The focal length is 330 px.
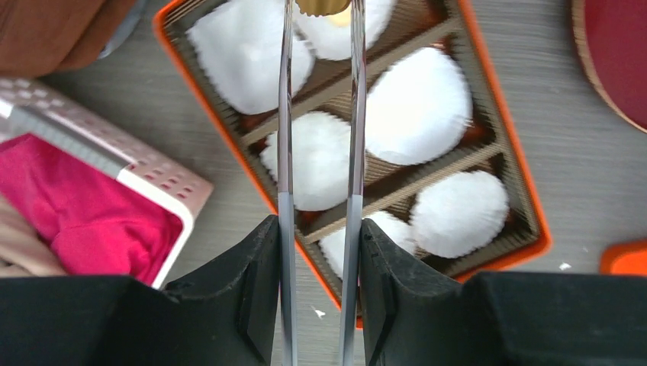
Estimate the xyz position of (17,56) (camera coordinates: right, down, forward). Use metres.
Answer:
(-0.208, -0.088, 0.223)

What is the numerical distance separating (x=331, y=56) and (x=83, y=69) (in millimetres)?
222

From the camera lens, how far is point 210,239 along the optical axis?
1.158 ft

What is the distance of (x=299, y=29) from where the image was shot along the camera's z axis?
0.264 metres

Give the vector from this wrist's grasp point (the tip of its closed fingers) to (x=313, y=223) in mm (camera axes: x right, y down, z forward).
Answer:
(-7, 18, 162)

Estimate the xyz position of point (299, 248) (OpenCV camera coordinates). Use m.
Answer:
(-0.021, 0.057, 0.296)

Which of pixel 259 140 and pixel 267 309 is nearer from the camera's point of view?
pixel 267 309

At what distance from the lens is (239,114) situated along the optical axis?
28.1 centimetres

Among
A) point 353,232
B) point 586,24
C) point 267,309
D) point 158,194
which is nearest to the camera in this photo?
point 267,309

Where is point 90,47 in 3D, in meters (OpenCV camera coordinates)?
(-0.172, -0.102, 0.241)

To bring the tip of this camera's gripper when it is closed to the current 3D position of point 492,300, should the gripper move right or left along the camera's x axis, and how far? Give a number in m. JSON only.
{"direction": "right", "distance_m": 0.021}

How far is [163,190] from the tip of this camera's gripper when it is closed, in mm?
164

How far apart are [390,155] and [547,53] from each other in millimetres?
160

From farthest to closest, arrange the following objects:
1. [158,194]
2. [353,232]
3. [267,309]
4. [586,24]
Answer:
[586,24] > [158,194] > [353,232] > [267,309]

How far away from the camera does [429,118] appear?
0.966 feet

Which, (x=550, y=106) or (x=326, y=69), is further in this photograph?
(x=550, y=106)

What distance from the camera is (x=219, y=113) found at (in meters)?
0.253

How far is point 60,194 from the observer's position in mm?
258

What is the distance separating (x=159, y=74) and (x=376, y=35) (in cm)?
19.3

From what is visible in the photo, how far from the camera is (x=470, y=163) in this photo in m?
0.272

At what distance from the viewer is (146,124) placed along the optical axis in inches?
12.13

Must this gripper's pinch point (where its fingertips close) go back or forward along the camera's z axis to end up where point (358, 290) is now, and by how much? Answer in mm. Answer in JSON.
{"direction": "back", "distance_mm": 26}

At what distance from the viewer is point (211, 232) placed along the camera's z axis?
0.350 m

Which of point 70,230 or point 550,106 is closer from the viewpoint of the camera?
point 70,230

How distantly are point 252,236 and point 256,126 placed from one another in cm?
16.7

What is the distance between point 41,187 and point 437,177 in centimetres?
31.8

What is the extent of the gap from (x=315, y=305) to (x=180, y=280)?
1.082ft
